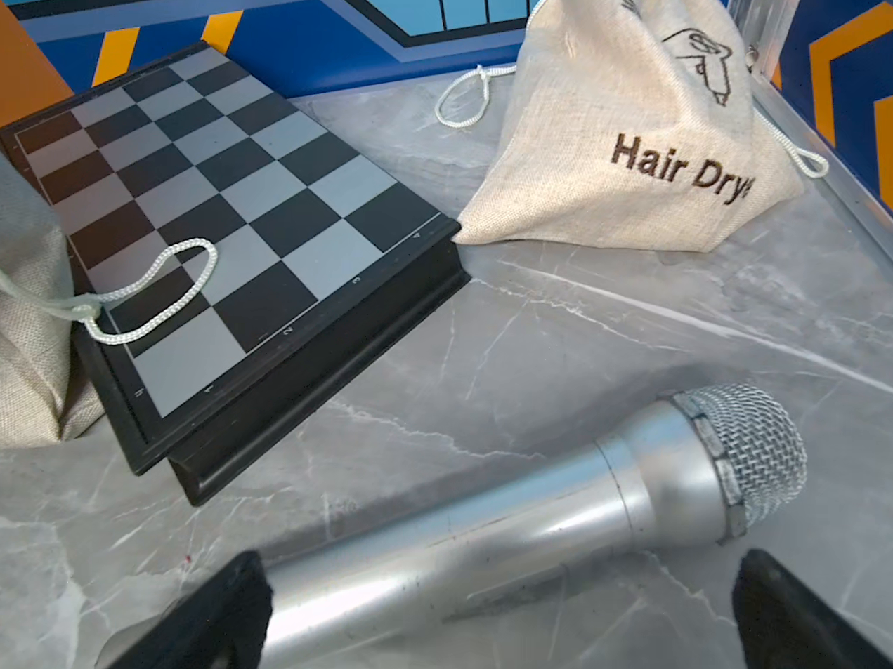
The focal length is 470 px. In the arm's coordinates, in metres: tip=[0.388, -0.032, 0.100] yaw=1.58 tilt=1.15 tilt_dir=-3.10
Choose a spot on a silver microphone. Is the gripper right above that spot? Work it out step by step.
Silver microphone: at (498, 538)
Spot straight below the gripper: (523, 637)
Error right in the image ≈ -0.006 m
Error up in the image ≈ 0.022 m
Image right, in the arm's axes = (cos(yaw), sin(yaw)) = (cos(1.58), sin(1.58)) = (-0.009, 1.000)
Image up, in the arm's axes = (-sin(yaw), cos(yaw)) = (-1.000, -0.009)
Move = error right × image right + error up × image up = -0.006 × (-0.009, 1.000) + 0.022 × (-1.000, -0.009) = (-0.022, -0.006) m
Target = tip + move = (0.388, -0.032) + (-0.022, -0.006) = (0.366, -0.038) m
Distance to move = √((-0.022)² + (-0.006)²) = 0.023 m
Lined up (within 0.02 m)? 0.023 ≥ 0.02, so no
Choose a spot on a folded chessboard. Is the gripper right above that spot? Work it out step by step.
Folded chessboard: at (235, 187)
Spot straight below the gripper: (523, 637)
Error right in the image ≈ -0.154 m
Error up in the image ≈ 0.194 m
Image right, in the arm's axes = (cos(yaw), sin(yaw)) = (cos(1.58), sin(1.58)) = (-0.009, 1.000)
Image up, in the arm's axes = (-sin(yaw), cos(yaw)) = (-1.000, -0.009)
Move = error right × image right + error up × image up = -0.154 × (-0.009, 1.000) + 0.194 × (-1.000, -0.009) = (-0.193, -0.156) m
Target = tip + move = (0.388, -0.032) + (-0.193, -0.156) = (0.195, -0.188) m
Distance to move = √((-0.193)² + (-0.156)²) = 0.248 m
Lined up (within 0.02 m)? 0.248 ≥ 0.02, so no
